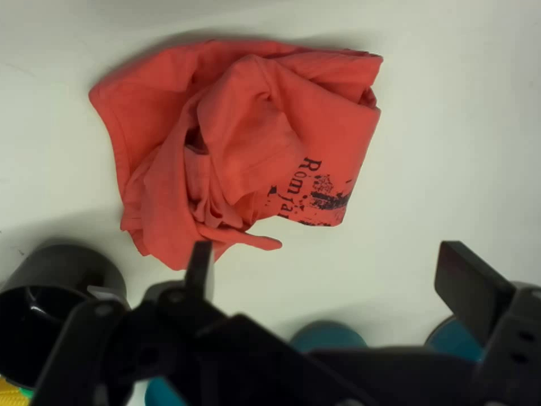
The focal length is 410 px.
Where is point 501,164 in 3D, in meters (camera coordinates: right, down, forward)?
(0.245, -0.041, 0.459)

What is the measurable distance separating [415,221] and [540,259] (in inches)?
7.15

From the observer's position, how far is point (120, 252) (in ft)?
1.341

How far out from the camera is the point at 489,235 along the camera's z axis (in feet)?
1.617

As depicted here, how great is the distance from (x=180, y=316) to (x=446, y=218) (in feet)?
1.397

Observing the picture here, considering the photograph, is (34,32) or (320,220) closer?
(34,32)

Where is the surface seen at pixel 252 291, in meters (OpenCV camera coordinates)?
(-0.020, 0.099, 0.459)

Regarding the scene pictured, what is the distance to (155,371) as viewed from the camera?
114 millimetres

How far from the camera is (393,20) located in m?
0.376

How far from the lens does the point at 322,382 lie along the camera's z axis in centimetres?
7.6

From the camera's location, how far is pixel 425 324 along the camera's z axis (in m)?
0.527

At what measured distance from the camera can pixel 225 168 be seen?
1.063 feet

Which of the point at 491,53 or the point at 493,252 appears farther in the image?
the point at 493,252

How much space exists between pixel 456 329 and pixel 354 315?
13.0 centimetres

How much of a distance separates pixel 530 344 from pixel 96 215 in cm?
37.1

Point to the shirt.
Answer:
(245, 129)

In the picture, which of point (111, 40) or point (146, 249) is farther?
point (146, 249)

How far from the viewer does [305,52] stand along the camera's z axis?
1.181 feet
